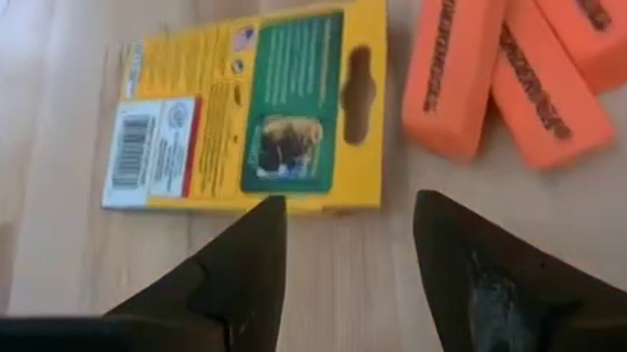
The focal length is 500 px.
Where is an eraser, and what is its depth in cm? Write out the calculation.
Position in the image: (553, 113)
Edges: (496, 102), (569, 59)
Apparent span = √((569 − 496)² + (102 − 59)²) = 85 px
Physical span ≈ 2.2 cm
Depth = focal length × physical span / apparent span = 500 × 2.2 / 85 = 12.9 cm
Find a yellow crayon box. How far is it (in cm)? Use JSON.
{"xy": [238, 130], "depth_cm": 17.3}
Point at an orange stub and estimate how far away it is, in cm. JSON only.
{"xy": [603, 20], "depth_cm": 12.8}
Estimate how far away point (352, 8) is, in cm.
16.5
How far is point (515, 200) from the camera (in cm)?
13.5
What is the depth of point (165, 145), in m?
0.187
